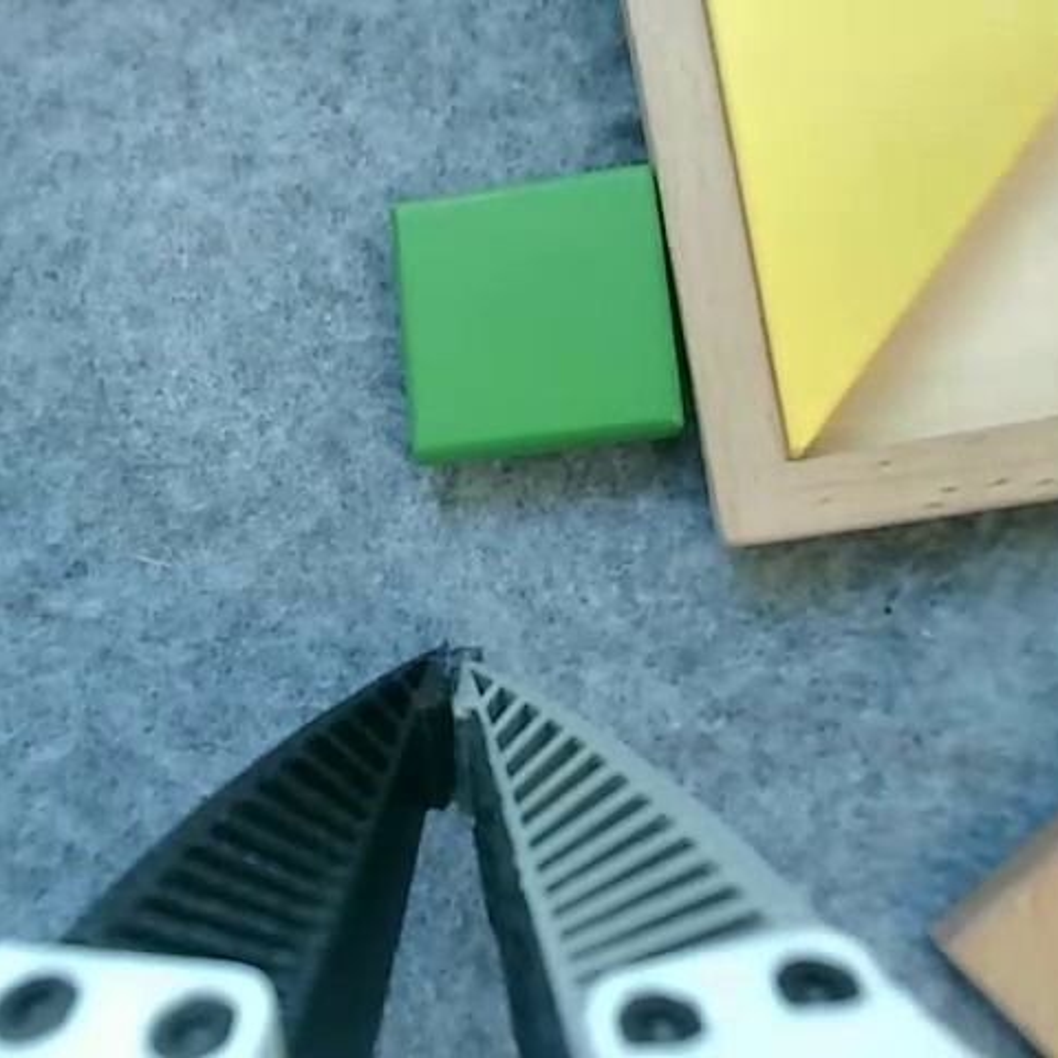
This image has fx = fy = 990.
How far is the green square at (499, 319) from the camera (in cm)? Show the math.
True span ≈ 3.4 cm
Edge pixels: (400, 332), (671, 298)
Span in pixels = √((671 − 400)² + (332 − 298)²) = 273 px
Distance = focal length × true span ÷ span in pixels = 990 × 3.4 ÷ 273 = 12.3 cm
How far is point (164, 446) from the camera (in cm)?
13.8
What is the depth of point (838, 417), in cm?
12.5
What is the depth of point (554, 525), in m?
0.131
